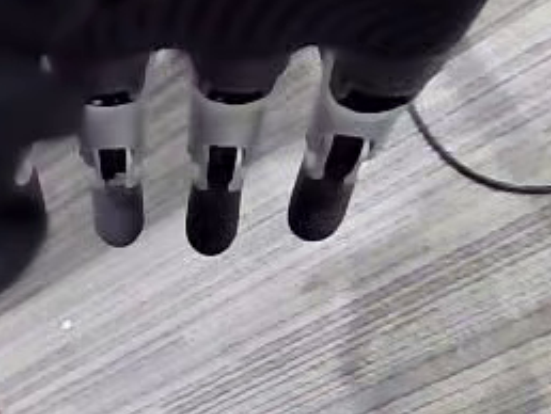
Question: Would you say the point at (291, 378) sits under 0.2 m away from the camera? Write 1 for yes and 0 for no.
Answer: 0

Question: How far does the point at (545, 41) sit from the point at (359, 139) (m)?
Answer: About 0.576 m.

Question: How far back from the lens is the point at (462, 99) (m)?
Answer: About 0.670 m.

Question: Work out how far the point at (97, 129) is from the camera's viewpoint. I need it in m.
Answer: About 0.139 m.

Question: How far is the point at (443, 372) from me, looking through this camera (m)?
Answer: About 0.592 m.

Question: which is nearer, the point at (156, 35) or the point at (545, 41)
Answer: The point at (156, 35).

